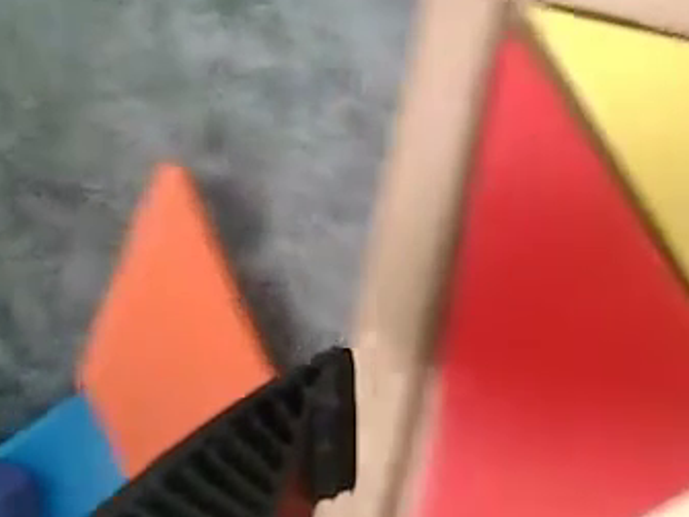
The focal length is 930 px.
- What's the depth of pixel 165,128 in this frame?
- 166 mm
- Looking at this photo, what's the depth of pixel 521,429?
- 151 mm
- how far apart pixel 56,248 and pixel 441,371
- 76 mm
- Find the distance between pixel 352,101 and the camera.
- 154 mm
- Which one is less deep in the scene, pixel 56,248 or pixel 319,386?
- pixel 319,386
- Based on this photo, what's the distance between pixel 504,188 and pixel 165,128?
- 62 mm
